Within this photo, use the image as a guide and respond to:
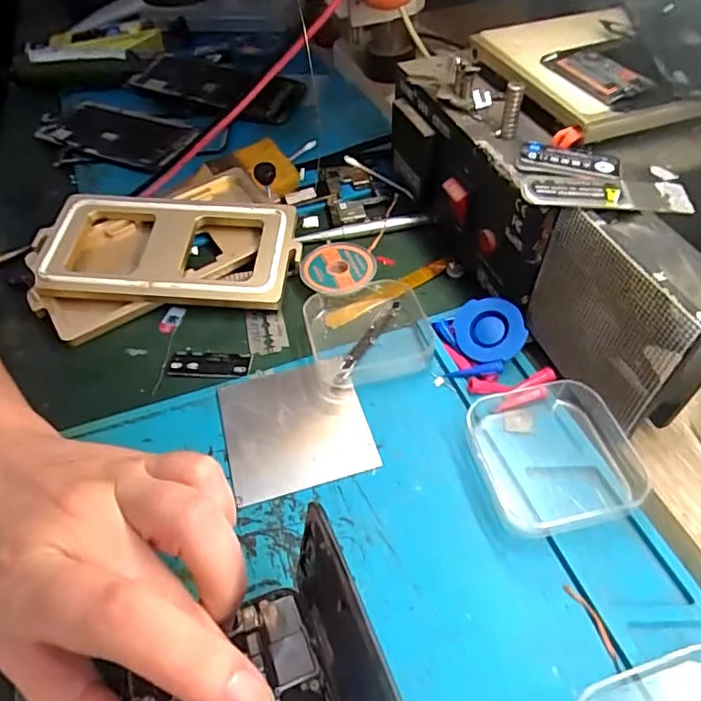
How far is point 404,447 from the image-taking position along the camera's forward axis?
0.847ft

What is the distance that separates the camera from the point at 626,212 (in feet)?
0.739

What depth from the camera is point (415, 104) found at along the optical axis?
0.317 metres

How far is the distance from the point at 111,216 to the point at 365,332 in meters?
0.189

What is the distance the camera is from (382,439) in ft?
0.853

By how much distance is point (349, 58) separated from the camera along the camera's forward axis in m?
0.488

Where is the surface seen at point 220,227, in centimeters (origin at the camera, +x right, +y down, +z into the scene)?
(-8.6, -8.2, 35.3)

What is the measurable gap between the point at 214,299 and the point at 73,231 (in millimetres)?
114

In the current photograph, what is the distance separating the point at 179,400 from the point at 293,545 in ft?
0.318

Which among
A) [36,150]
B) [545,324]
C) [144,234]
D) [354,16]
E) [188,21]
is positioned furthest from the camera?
[188,21]

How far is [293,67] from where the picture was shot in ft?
1.544

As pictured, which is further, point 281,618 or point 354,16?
point 354,16

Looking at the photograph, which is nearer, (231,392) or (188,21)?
(231,392)

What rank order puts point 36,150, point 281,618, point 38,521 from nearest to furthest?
point 38,521, point 281,618, point 36,150

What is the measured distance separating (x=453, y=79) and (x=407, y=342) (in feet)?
0.468

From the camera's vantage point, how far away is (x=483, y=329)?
285 mm

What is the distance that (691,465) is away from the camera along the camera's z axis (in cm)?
25.1

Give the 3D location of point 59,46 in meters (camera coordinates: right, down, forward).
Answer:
(-0.291, -0.304, 0.526)

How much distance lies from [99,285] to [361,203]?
0.595ft

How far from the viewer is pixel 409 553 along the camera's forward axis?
8.99 inches

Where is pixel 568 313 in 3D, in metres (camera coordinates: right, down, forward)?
(0.103, -0.018, 0.257)

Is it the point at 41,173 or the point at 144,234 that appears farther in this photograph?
the point at 41,173

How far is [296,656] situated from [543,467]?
5.06 inches
